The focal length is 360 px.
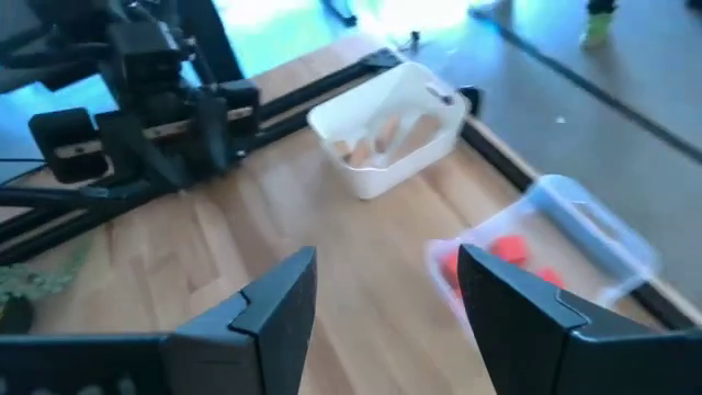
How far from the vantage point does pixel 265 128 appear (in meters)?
0.599

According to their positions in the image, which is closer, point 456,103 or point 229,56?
point 456,103

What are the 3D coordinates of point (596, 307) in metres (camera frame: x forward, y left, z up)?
(0.067, -0.045, -0.020)

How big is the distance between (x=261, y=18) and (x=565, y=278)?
91.65 inches

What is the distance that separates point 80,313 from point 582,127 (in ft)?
6.433

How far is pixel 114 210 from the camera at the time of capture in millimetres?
532

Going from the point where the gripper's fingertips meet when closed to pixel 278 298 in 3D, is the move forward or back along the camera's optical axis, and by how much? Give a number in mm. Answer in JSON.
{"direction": "back", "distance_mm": 38}

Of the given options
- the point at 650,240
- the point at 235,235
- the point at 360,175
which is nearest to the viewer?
the point at 360,175

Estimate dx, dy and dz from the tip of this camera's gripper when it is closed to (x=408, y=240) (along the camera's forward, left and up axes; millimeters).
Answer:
(369, -57, -37)

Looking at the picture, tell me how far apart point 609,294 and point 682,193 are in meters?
1.487

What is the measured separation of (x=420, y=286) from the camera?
1.446 feet

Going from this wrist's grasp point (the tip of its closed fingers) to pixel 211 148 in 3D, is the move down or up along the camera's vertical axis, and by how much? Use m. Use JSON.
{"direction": "up", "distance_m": 0.065}

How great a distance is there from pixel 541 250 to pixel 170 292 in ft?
1.585

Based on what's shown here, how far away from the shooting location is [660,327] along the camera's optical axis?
38.9 cm

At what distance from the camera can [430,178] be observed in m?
0.531

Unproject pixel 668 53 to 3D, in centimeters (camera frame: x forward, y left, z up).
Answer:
(193.0, -169.7, 79.9)

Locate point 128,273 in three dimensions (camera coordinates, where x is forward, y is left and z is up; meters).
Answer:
(0.484, 0.314, -0.102)

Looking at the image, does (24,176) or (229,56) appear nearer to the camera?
(24,176)

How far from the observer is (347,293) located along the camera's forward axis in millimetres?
444

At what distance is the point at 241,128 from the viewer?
39.5 cm

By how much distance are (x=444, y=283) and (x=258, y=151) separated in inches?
14.40

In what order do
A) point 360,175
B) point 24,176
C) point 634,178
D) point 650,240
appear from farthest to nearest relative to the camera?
1. point 634,178
2. point 650,240
3. point 24,176
4. point 360,175

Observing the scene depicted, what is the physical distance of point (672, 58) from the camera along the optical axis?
1.905 m

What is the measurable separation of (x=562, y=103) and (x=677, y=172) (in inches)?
22.62

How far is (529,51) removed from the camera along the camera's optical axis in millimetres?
2050

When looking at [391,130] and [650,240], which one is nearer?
[391,130]

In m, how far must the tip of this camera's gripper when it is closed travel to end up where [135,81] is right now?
0.313
